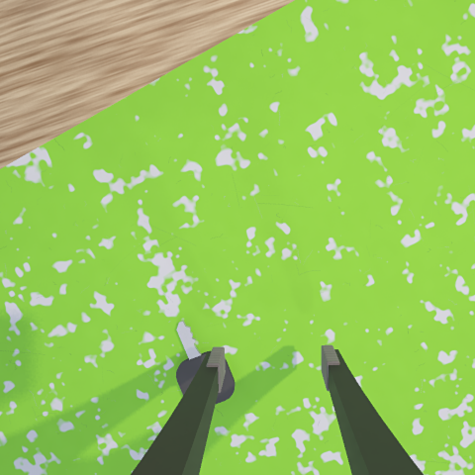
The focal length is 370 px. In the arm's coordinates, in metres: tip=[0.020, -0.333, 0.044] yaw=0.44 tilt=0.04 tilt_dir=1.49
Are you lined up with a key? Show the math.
Key: pixel (193, 363)
Spot straight below the gripper: (271, 338)
Offset right in the picture ≈ -0.041 m
Offset up in the picture ≈ -0.012 m
Picture right, in the arm's axes = (cos(yaw), sin(yaw)) = (cos(0.44), sin(0.44)) = (0.905, 0.426)
Picture up, in the arm's axes = (-sin(yaw), cos(yaw)) = (-0.426, 0.905)
Move = offset right × picture right + offset up × picture up = -0.041 × (0.905, 0.426) + (-0.012) × (-0.426, 0.905) = (-0.032, -0.028) m
Goal = tip + move = (0.020, -0.333) + (-0.032, -0.028) = (-0.012, -0.361) m
Length of the move = √((-0.032)² + (-0.028)²) = 0.043 m
Lined up (within 0.02 m)? 0.043 ≥ 0.02, so no
